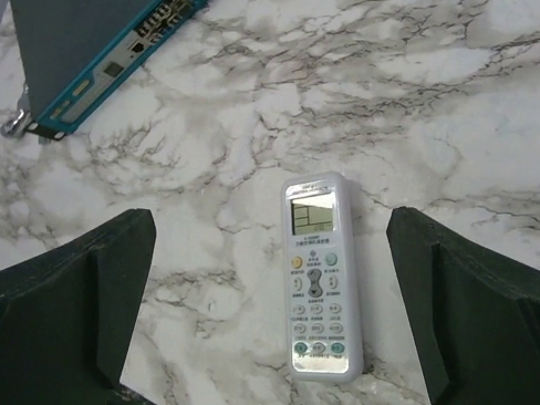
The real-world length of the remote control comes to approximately 5.2 inches.
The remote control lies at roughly 11.1 inches from the camera.
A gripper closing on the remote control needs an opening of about 1.9 inches.
